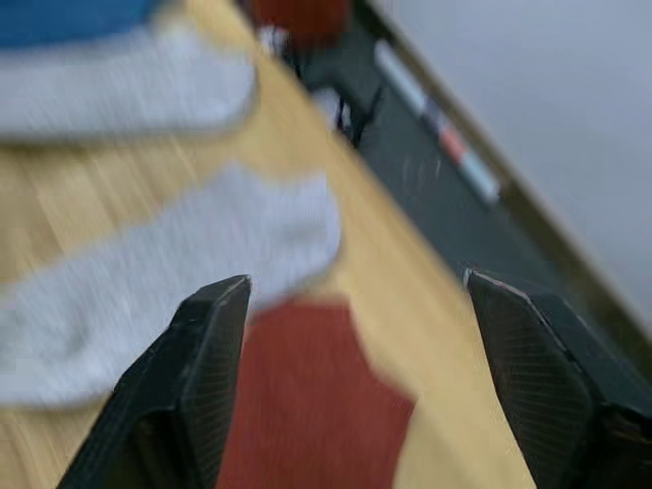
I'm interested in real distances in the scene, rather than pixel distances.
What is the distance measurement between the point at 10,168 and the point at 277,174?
0.160 metres

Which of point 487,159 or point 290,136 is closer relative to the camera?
point 290,136

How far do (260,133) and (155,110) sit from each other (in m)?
0.071

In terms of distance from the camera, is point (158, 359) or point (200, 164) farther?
point (200, 164)

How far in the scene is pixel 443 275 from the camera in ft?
0.824

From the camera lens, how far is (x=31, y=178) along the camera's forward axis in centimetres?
23.4

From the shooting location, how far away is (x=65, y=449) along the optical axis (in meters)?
0.177

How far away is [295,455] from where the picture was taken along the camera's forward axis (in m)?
0.192

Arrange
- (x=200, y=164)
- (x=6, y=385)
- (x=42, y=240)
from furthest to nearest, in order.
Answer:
(x=200, y=164), (x=42, y=240), (x=6, y=385)

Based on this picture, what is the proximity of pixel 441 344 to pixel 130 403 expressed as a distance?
19.8 centimetres

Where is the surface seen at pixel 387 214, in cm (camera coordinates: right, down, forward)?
(4.0, -1.8, 26.6)

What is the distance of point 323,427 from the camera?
7.85 inches

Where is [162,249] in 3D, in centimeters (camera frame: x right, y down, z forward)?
(-9.3, 0.4, 22.4)

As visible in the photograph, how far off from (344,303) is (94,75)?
0.229 metres

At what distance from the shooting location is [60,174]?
0.239m

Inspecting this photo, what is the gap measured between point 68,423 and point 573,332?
0.686 feet

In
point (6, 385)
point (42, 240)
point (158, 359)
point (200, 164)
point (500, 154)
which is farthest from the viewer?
point (500, 154)

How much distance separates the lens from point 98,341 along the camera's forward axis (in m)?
0.191

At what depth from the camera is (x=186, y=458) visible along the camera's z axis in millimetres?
63

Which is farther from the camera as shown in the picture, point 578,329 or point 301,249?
point 301,249

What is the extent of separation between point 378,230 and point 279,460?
0.471ft

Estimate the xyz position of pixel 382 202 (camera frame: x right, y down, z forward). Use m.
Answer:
(0.038, -0.027, 0.270)

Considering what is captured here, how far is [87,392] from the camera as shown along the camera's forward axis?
0.184m
